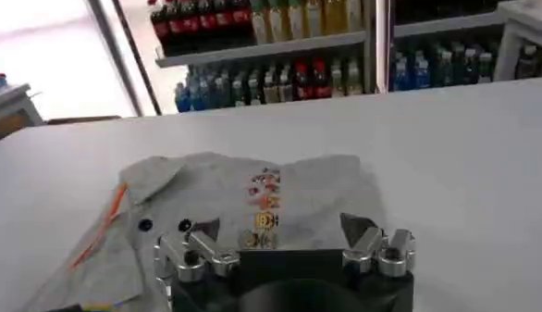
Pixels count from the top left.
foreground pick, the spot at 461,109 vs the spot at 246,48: The spot at 461,109
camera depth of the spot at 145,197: 36.7cm
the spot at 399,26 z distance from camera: 109.2cm
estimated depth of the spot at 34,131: 66.1cm
